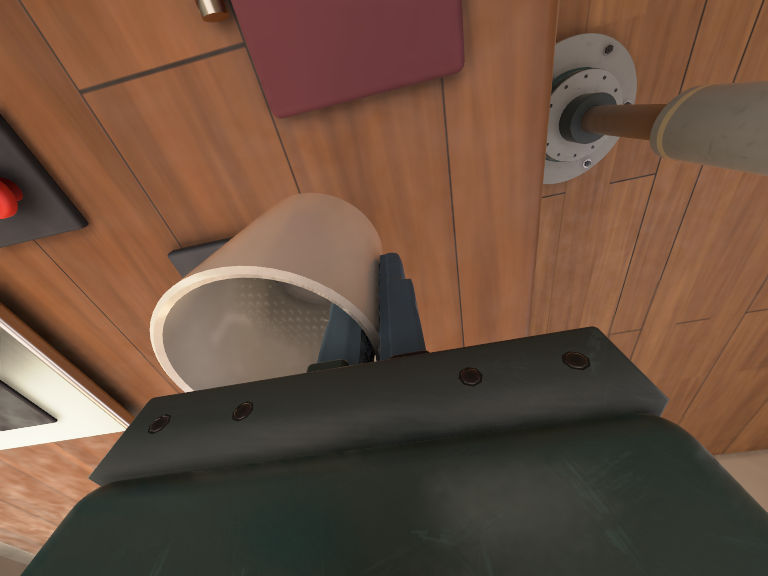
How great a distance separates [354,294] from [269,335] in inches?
3.58

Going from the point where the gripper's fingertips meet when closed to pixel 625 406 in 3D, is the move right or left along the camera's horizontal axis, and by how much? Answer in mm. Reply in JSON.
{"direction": "right", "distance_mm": 44}

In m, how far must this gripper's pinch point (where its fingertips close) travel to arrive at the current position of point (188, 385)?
0.10

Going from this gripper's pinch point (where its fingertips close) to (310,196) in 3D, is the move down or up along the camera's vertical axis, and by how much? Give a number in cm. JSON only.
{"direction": "up", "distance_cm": 4.1}

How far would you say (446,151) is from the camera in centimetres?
24.8

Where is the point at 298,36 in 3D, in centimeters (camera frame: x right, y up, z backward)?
(-5.8, 17.1, -19.2)

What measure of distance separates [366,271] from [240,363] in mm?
81

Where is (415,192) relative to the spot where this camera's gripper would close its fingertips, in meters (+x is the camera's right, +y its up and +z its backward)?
(0.033, 0.082, -0.114)

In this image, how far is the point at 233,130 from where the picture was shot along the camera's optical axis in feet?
0.78

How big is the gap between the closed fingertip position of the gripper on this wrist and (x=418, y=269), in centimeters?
16.5

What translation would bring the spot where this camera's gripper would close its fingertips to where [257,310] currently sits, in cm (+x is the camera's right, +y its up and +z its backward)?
(-7.1, -2.2, -1.3)

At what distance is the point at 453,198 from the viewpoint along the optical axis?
27.0cm

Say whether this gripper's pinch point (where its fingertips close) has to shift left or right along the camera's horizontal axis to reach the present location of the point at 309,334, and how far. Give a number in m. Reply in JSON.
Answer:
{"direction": "left", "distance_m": 0.043}

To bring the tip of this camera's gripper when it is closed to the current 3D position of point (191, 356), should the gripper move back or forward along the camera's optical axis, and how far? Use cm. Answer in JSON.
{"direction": "back", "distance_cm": 3.5}

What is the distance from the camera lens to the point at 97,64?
0.21 m

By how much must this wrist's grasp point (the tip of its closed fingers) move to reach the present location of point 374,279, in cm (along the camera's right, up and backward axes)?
(-0.1, -0.5, 3.1)

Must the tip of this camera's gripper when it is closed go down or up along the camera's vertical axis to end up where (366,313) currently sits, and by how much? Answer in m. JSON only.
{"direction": "down", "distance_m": 0.017}

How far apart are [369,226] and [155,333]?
0.11 m

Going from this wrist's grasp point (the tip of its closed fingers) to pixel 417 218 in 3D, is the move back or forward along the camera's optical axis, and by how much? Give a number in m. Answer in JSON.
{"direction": "forward", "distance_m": 0.128}

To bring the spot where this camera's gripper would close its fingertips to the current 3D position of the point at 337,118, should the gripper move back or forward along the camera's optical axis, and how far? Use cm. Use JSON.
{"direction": "forward", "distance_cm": 8.1}
